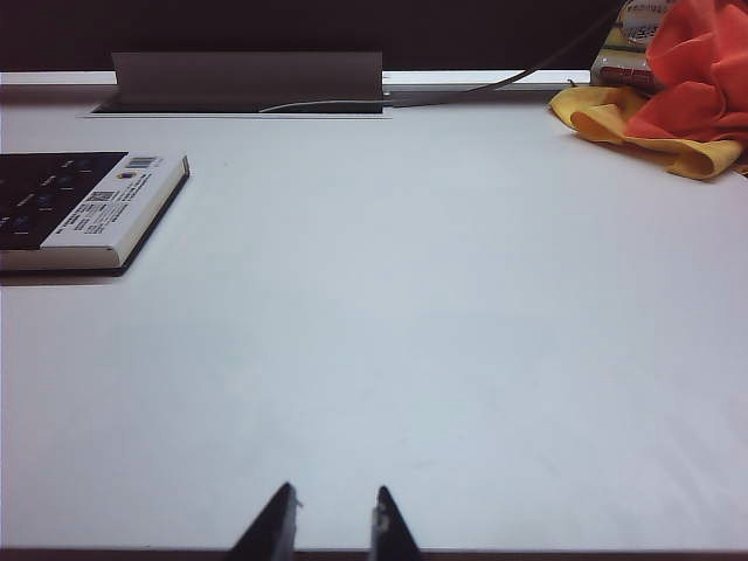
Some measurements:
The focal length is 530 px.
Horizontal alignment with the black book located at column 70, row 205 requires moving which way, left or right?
left
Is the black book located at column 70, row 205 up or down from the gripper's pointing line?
down
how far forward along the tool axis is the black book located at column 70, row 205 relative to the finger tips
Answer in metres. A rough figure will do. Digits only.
0.31
